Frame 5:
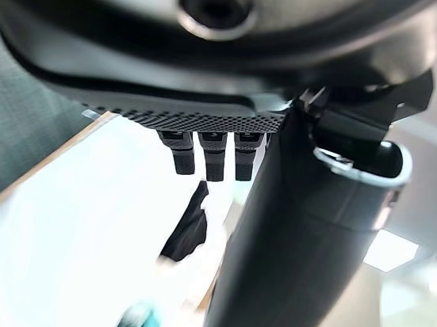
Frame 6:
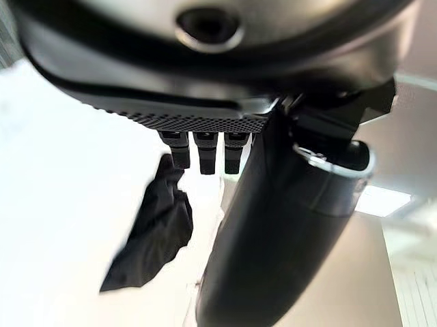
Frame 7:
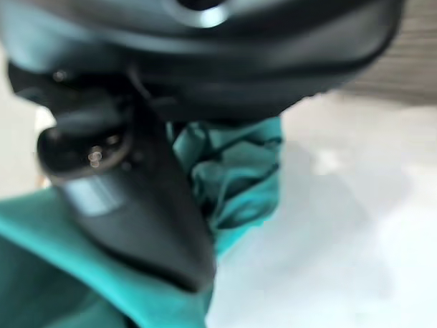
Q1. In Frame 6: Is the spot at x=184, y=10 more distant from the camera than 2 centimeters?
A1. yep

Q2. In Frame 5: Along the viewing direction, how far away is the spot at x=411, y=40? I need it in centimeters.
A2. 4.8 centimeters

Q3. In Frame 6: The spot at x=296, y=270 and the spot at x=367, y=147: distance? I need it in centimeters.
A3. 4.5 centimeters

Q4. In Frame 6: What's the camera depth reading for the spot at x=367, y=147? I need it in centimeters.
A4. 6.3 centimeters

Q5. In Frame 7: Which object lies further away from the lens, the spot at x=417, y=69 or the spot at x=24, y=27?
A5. the spot at x=417, y=69

